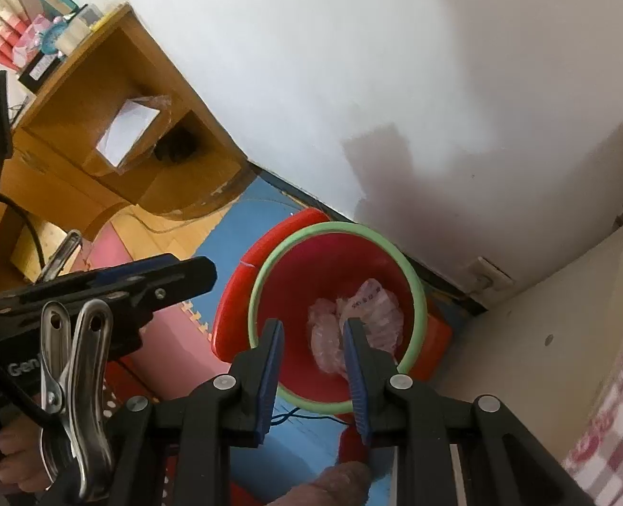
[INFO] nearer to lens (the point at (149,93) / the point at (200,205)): the point at (149,93)
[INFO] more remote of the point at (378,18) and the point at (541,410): the point at (378,18)
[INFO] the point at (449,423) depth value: 63 millimeters
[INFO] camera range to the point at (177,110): 677 millimeters
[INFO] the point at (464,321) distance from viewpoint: 684 millimeters
